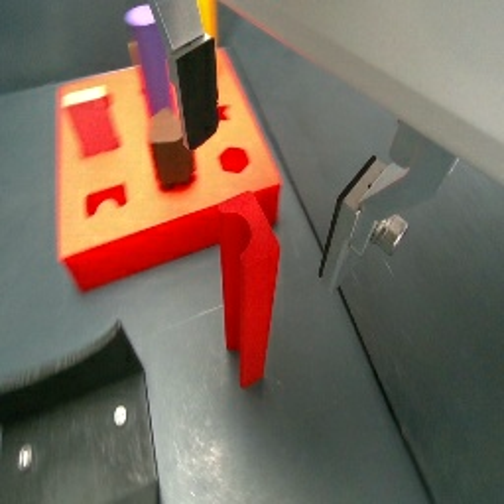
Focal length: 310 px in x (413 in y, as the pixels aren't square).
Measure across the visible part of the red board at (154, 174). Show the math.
Real span ≈ 23.2 cm
Edges: (117, 72), (183, 254)
Span in pixels = √((183 - 117)² + (254 - 72)²) = 194 px
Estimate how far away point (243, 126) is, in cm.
37.7
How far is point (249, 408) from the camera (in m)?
0.28
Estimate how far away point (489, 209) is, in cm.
24.1
